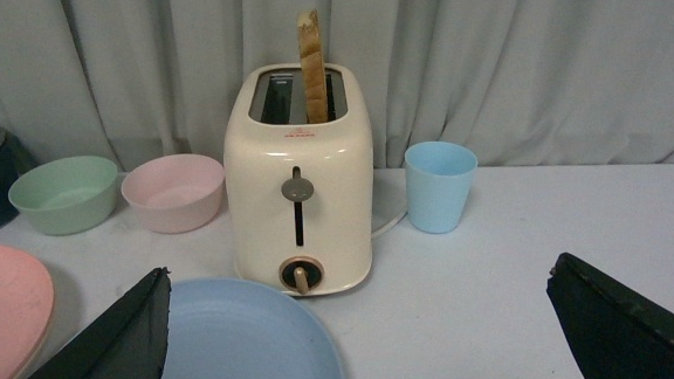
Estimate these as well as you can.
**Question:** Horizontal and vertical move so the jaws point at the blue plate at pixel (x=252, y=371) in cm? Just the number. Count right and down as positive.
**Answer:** -5.0, 25.9

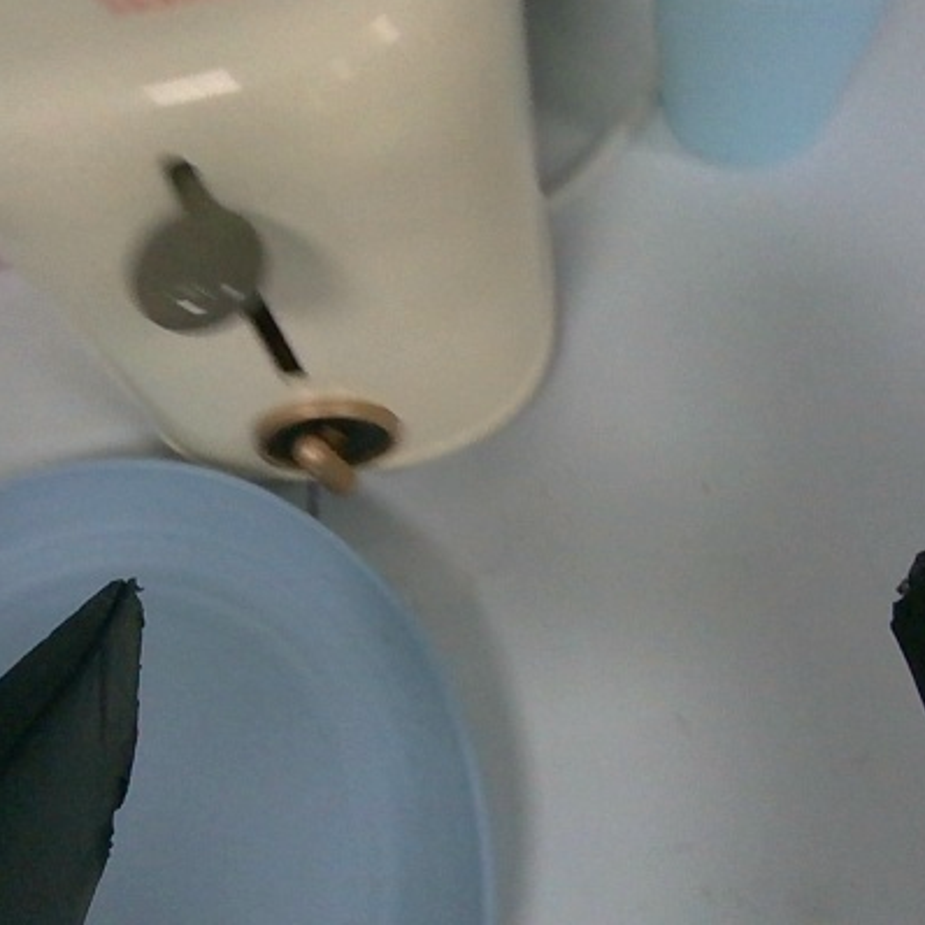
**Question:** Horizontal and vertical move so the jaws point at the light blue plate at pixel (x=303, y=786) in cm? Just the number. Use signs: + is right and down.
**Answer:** -3.8, 16.5

